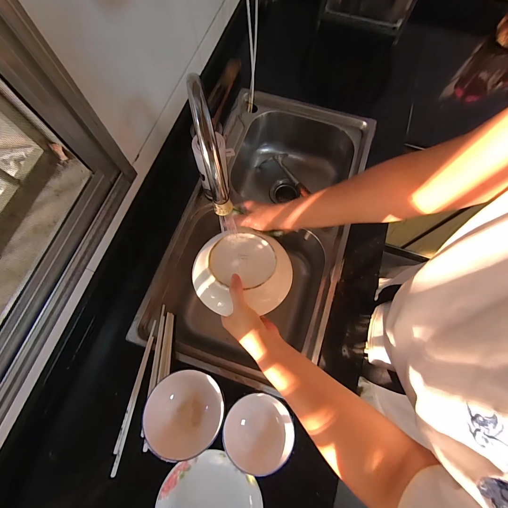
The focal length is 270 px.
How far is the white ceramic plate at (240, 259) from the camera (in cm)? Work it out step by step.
Edge pixels: (191, 274), (292, 274)
Real size ≈ 17.6 cm
Size in the image = 292 − 191 = 101 px
Depth = focal length × real size ÷ size in the image = 270 × 17.6 ÷ 101 = 47.0 cm
